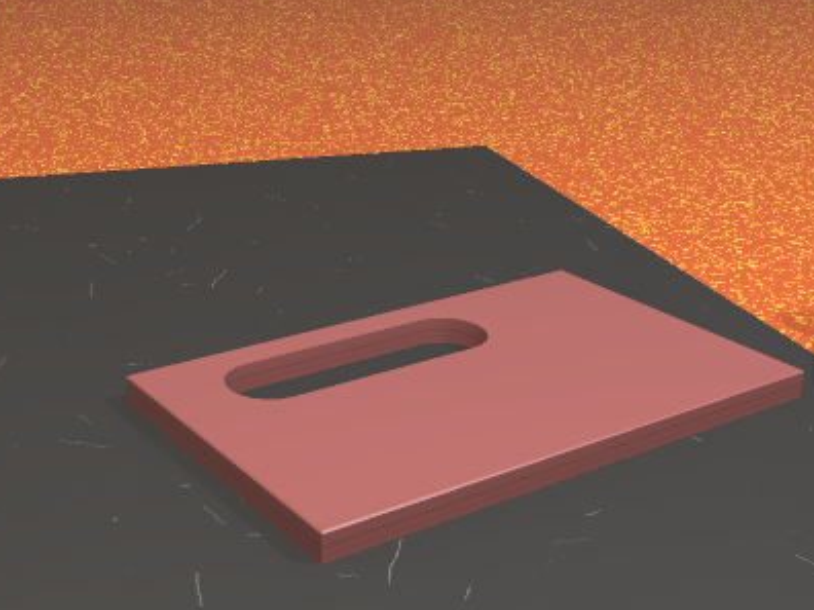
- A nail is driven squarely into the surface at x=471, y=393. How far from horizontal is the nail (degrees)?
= 90
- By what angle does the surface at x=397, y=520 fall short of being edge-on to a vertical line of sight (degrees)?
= 1
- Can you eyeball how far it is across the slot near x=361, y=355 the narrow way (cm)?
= 2.5
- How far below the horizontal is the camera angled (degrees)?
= 21
